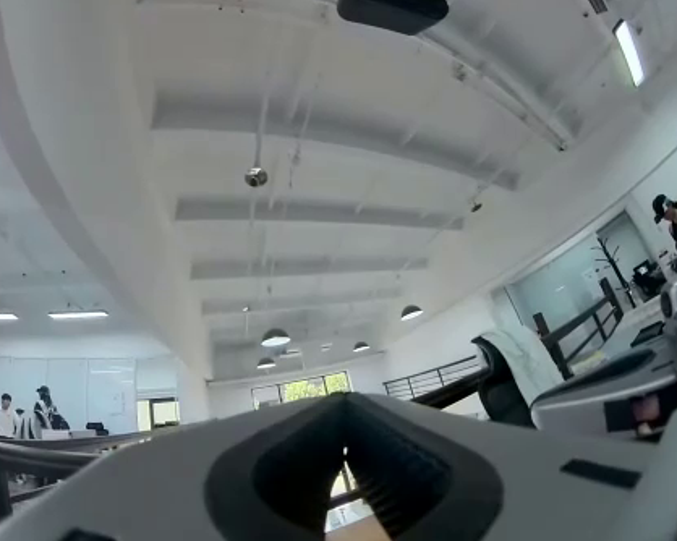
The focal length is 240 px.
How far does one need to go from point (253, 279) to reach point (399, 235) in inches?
120.77

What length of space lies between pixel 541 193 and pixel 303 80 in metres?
4.620

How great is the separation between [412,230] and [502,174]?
6.593 ft

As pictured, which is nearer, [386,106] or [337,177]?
[386,106]

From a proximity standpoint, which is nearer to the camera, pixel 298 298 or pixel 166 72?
pixel 166 72

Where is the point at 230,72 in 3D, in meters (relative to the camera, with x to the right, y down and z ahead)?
(-0.941, -1.730, 1.677)

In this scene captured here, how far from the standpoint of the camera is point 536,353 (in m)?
0.731

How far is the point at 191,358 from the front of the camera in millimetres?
4072

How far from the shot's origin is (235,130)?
6.785 feet

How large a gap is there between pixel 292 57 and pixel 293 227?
2502 mm

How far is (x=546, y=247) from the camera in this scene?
3.686 metres

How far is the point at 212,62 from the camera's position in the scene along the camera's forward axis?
154.9 cm

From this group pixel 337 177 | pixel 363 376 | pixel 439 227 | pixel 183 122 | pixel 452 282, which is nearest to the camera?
pixel 183 122

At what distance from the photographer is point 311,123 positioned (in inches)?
93.70

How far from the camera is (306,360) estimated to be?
6.824 m

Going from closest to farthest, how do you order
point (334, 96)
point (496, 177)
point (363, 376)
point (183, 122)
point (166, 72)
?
point (166, 72)
point (183, 122)
point (334, 96)
point (496, 177)
point (363, 376)

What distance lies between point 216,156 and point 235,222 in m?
1.156

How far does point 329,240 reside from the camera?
449.5 centimetres

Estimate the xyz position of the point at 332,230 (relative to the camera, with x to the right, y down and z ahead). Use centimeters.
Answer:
(-9.9, -69.4, 421.4)

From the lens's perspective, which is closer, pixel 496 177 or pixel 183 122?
pixel 183 122

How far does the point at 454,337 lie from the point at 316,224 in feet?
14.189

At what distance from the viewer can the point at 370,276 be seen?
19.107 ft

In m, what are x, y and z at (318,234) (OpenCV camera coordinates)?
(-0.353, -0.636, 4.206)
